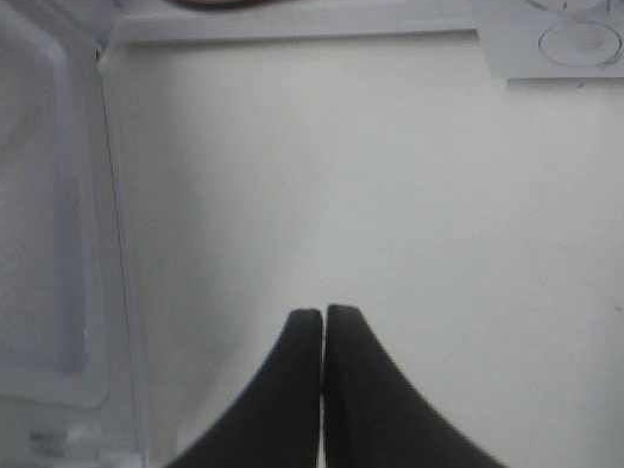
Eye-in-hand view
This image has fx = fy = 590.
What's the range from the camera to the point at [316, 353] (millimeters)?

Around 98 mm

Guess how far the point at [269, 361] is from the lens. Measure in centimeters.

Around 9.3 cm

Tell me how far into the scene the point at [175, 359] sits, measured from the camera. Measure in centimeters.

Around 37.4 cm

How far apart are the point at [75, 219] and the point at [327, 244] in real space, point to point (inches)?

Around 6.6 in

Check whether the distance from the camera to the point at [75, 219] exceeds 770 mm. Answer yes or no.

No

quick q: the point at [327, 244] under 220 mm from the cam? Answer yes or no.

No

